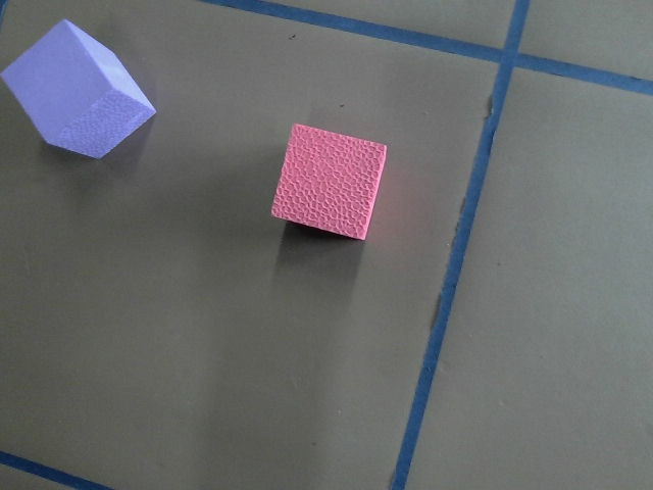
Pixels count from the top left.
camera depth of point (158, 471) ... 366 millimetres
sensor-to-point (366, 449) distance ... 350 millimetres
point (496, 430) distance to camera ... 341 millimetres
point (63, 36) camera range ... 312 millimetres
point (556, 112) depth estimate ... 337 millimetres
